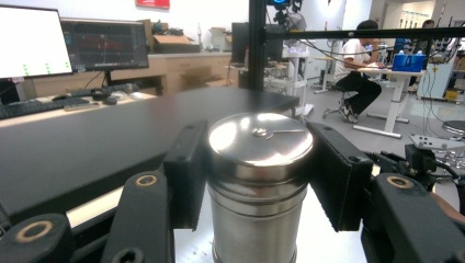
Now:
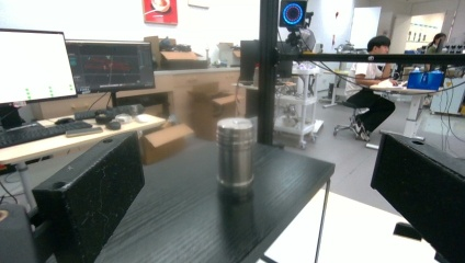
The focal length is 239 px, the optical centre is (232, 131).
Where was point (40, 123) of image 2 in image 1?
[37, 99]
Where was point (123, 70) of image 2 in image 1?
[117, 50]
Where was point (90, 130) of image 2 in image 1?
[87, 105]
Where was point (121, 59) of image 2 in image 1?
[115, 39]
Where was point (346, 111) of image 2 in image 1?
[335, 96]
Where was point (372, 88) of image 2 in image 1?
[359, 70]
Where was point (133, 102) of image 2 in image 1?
[127, 81]
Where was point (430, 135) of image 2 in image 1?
[413, 117]
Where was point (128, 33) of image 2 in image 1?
[120, 16]
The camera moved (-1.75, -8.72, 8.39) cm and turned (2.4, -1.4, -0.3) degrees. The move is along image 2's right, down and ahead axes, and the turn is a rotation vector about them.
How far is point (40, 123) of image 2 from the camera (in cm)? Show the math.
Match in image 1: (37, 99)
Lens distortion: small
With the camera's turn undone = (37, 99) rotated by (-2.4, 1.4, 0.3) degrees = (48, 109)
Parallax in y = 109 - 123 = -14 px
Pixels from centre = 109 - 131 = -22 px
Depth = (focal length * move down - pixels from centre * move ahead) / parallax = (239 * (-8.72) - (-22) * 8.39) / (-14) = (-2084.08 - (-184.58)) / (-14) = -1899.5 / (-14) = 135.7 cm
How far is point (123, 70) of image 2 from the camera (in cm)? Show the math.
Match in image 1: (117, 50)
Lens distortion: small
With the camera's turn undone = (117, 50) rotated by (-2.4, 1.4, 0.3) degrees = (126, 61)
Parallax in y = 61 - 70 = -9 px, too small to triangulate
Depth by eye ~ 155.9 cm
